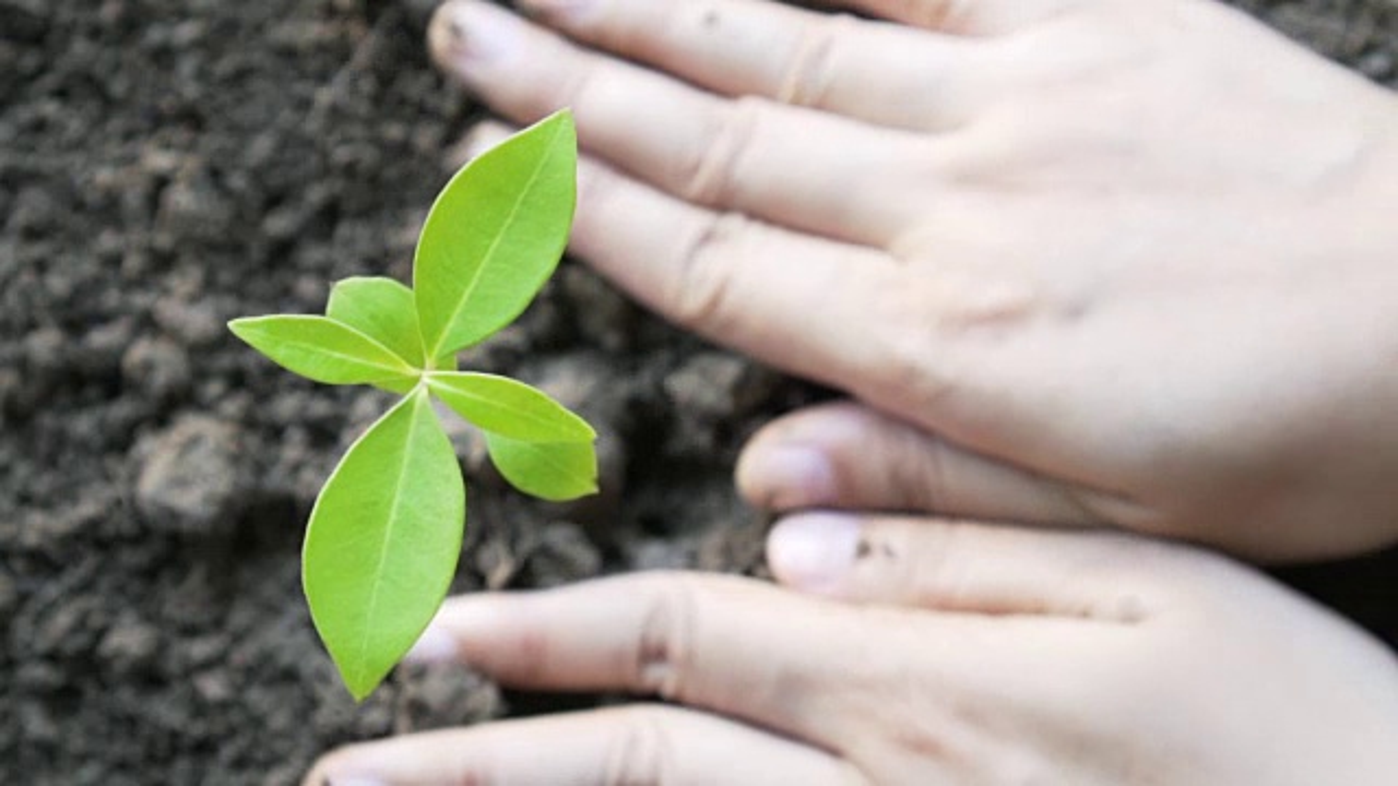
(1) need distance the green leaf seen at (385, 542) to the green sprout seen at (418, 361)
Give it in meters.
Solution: My estimate is 0.028 m.
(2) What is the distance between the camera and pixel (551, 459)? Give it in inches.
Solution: It's 11.9 in away.
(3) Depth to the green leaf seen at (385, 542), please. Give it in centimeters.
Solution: The depth is 27.5 cm.
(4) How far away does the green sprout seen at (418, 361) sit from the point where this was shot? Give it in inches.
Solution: Estimated at 11.3 in.
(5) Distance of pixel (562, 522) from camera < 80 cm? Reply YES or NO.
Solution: YES
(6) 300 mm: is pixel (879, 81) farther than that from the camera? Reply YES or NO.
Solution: YES
